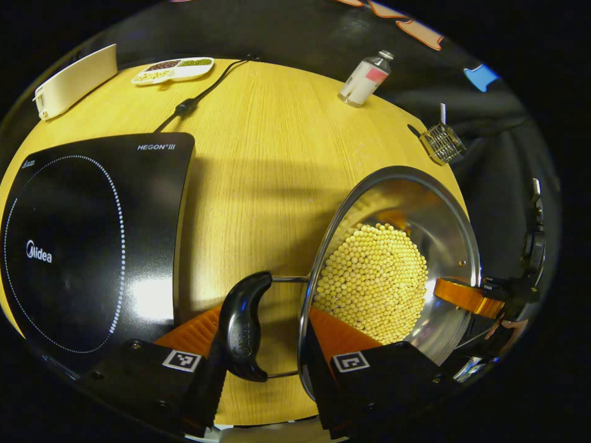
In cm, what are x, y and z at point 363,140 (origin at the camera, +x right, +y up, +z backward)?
(11.6, 15.0, -28.8)

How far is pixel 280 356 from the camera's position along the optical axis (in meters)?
0.135

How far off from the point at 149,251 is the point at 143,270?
0.014 metres

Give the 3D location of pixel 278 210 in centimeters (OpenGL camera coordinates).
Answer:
(-1.6, 1.1, -18.4)

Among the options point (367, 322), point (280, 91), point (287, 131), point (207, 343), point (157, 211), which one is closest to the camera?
point (207, 343)

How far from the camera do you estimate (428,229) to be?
19.5 centimetres

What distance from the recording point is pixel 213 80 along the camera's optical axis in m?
0.238

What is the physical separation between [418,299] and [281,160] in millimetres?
243

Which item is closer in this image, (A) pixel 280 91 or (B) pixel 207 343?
(B) pixel 207 343

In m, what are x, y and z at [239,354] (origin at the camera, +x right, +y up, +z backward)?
(-0.026, -0.078, -0.077)

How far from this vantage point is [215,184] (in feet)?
0.557

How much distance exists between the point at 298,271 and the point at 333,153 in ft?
0.578

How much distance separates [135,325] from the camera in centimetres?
7.1

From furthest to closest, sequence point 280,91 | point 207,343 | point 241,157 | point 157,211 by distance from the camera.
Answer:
point 280,91
point 241,157
point 157,211
point 207,343

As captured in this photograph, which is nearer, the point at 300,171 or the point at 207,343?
the point at 207,343

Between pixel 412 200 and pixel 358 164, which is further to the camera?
pixel 358 164

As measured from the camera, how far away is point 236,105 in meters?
0.224

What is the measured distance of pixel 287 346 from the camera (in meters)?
0.141

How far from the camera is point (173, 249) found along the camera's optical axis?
0.096 meters

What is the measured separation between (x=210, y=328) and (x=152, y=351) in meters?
0.043

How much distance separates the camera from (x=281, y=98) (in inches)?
10.46

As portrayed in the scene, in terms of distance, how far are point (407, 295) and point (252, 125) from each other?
0.951ft

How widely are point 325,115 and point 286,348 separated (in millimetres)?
357
